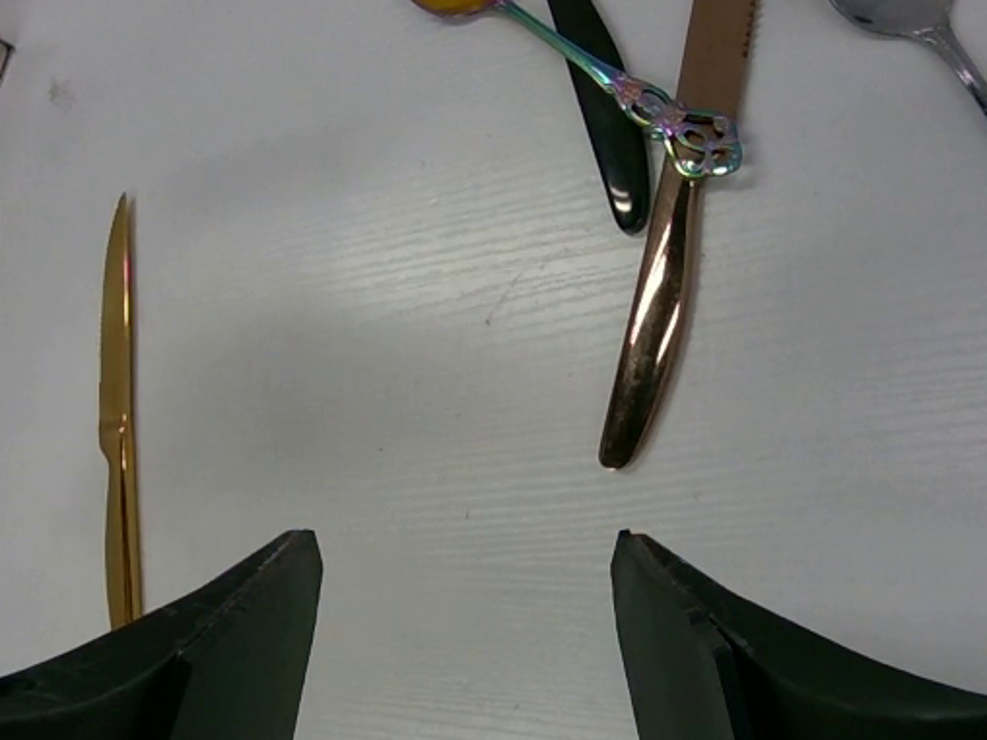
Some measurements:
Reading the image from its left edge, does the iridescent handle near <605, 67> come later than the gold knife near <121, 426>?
yes
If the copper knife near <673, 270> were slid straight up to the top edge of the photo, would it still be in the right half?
yes
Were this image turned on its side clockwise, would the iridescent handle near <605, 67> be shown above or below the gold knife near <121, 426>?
below
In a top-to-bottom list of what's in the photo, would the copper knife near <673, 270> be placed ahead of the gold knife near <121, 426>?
yes
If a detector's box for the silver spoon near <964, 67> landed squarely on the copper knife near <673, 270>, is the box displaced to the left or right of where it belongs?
left
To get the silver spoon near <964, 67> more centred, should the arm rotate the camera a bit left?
no
